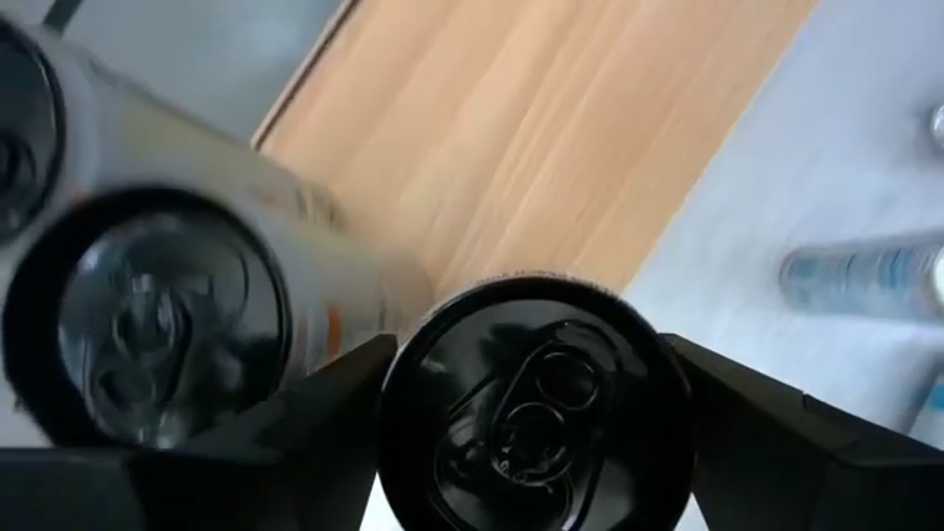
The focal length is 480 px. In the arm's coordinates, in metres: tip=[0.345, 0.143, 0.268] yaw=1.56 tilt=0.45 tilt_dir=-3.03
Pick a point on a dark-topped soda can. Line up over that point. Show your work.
Dark-topped soda can: pixel (540, 407)
Where the gripper would land: (520, 353)
Error right in the image ≈ 0.003 m
Error up in the image ≈ -0.009 m
Image right, in the arm's axes = (cos(yaw), sin(yaw)) = (cos(1.56), sin(1.56)) = (0.011, 1.000)
Image up, in the arm's axes = (-sin(yaw), cos(yaw)) = (-1.000, 0.011)
Move = error right × image right + error up × image up = 0.003 × (0.011, 1.000) + (-0.009) × (-1.000, 0.011) = (0.009, 0.003) m
Goal = tip + move = (0.345, 0.143) + (0.009, 0.003) = (0.354, 0.146) m
Distance to move = √(0.009² + 0.003²) = 0.009 m
Already lined up (within 0.02 m)? 0.009 < 0.02, so yes
